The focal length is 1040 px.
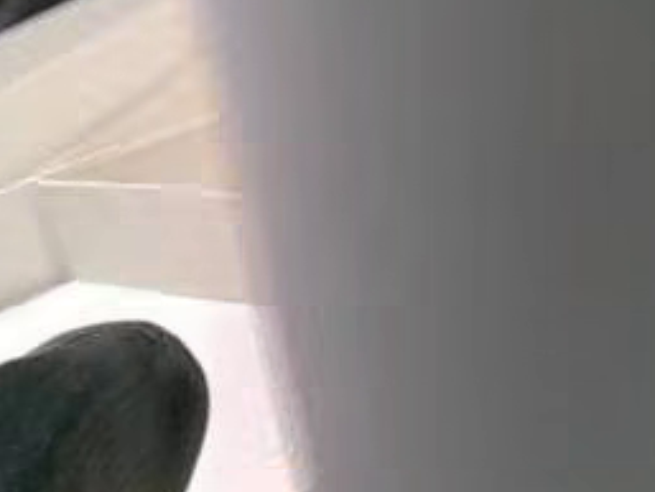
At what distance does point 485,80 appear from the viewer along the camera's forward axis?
43 mm

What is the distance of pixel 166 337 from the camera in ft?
0.32

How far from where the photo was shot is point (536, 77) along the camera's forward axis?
1.66 inches

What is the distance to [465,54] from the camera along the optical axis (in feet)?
0.14

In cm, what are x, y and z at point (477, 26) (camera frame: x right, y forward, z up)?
(0.6, 4.2, 0.9)

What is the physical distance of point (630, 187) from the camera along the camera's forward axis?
4.3 centimetres

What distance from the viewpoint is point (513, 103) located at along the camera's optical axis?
4.3 cm

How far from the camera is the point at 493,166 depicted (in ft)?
0.15

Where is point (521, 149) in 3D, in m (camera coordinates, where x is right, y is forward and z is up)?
(0.008, 0.044, 0.004)

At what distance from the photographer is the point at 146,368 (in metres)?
0.08

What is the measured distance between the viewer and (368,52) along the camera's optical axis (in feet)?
0.14

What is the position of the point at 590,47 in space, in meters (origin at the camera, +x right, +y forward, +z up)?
(0.011, 0.041, 0.008)
